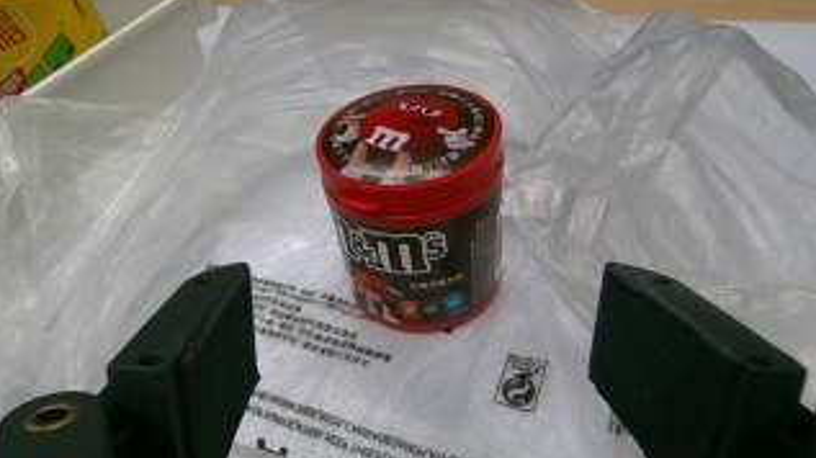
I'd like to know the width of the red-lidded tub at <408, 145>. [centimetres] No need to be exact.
6 cm
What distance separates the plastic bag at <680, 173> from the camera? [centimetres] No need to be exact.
16 cm
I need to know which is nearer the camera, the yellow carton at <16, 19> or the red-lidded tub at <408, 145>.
the red-lidded tub
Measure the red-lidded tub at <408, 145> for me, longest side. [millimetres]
92 mm
